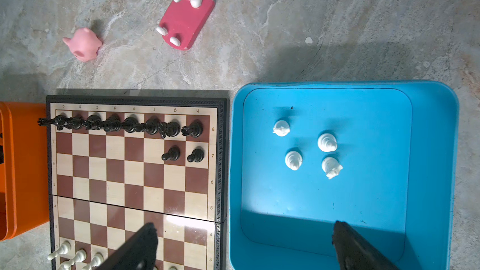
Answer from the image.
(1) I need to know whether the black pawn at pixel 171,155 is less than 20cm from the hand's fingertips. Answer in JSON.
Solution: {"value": true}
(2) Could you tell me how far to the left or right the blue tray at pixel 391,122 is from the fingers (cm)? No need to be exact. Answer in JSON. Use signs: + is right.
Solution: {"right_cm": 16}
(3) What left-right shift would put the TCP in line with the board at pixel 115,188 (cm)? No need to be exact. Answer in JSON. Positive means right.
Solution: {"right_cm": -18}
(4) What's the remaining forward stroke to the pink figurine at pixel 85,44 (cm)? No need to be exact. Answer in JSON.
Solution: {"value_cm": 22}
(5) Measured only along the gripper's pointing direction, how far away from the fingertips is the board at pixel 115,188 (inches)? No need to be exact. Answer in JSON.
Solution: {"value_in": 6}
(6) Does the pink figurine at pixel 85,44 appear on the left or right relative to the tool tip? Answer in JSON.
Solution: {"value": "left"}
